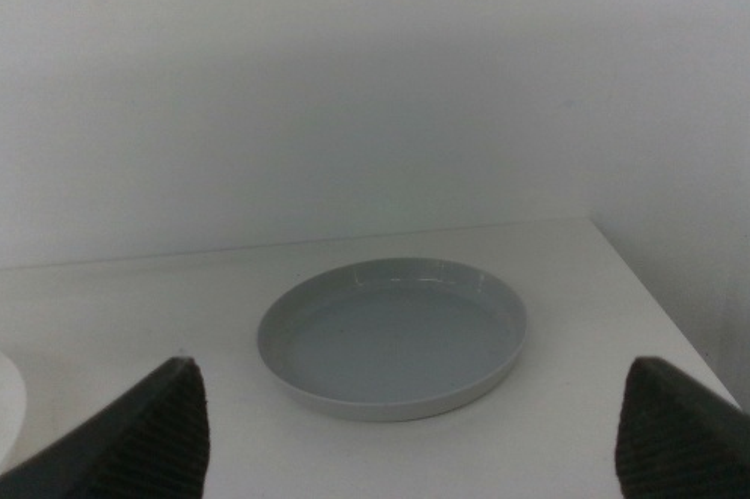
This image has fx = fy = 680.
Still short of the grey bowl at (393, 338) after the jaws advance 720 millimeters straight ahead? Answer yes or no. No.
